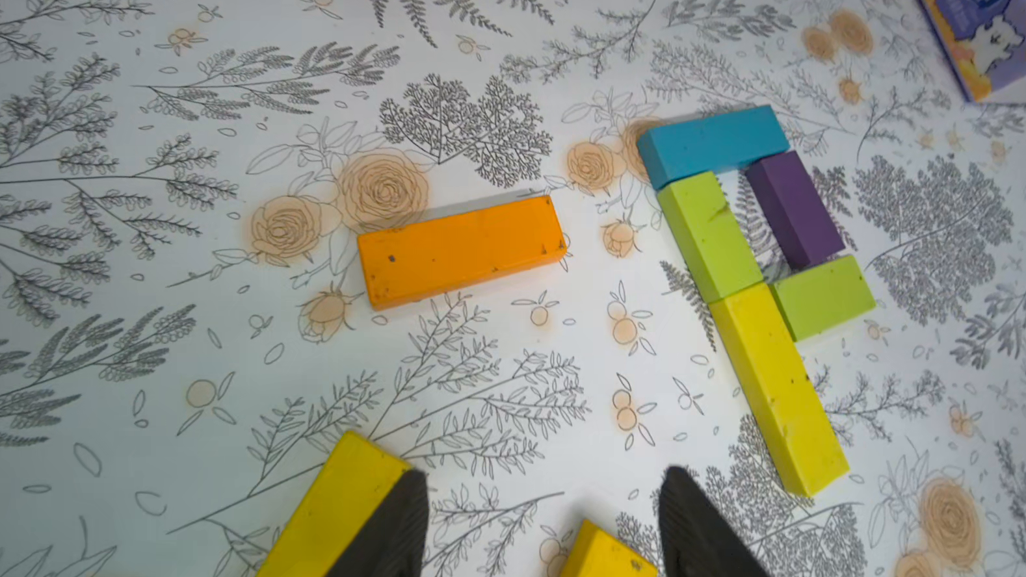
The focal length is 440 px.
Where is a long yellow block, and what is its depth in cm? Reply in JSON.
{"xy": [777, 387], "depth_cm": 20.8}
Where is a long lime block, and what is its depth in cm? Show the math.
Pixel: (707, 234)
Edge pixels: (680, 250), (737, 222)
Span in pixels = √((737 − 680)² + (250 − 222)²) = 64 px
Actual span ≈ 3.3 cm
Distance from the camera = focal length × actual span / span in pixels = 440 × 3.3 / 64 = 22.7 cm
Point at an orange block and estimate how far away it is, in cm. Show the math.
Pixel: (460, 252)
Edge pixels: (363, 272), (558, 218)
Span in pixels = √((558 − 363)² + (272 − 218)²) = 202 px
Actual span ≈ 8.7 cm
Distance from the camera = focal length × actual span / span in pixels = 440 × 8.7 / 202 = 19.0 cm
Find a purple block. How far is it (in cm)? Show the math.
Pixel: (794, 211)
Edge pixels: (767, 222), (819, 197)
Span in pixels = √((819 − 767)² + (222 − 197)²) = 58 px
Actual span ≈ 3.2 cm
Distance from the camera = focal length × actual span / span in pixels = 440 × 3.2 / 58 = 24.3 cm
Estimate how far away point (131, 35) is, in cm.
19.2
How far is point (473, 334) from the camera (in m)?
0.193
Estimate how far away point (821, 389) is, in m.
0.231
